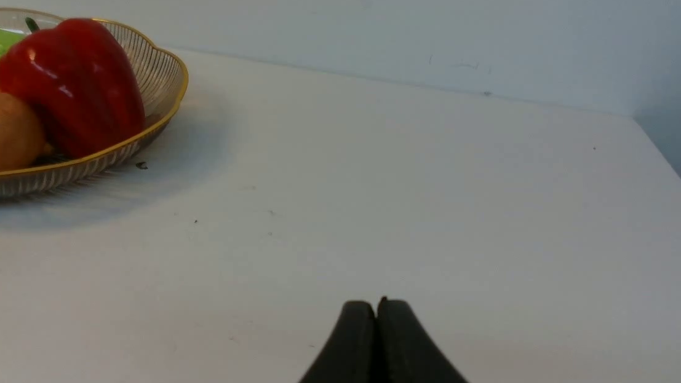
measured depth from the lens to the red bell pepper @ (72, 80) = 35.0 cm
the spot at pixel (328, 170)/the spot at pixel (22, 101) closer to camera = the spot at pixel (22, 101)
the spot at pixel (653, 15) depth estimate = 52.5 cm
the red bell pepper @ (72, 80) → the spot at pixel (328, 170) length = 17.8 cm
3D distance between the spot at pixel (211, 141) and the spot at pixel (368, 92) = 17.4 cm
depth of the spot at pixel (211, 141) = 43.6 cm
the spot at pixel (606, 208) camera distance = 42.9 cm
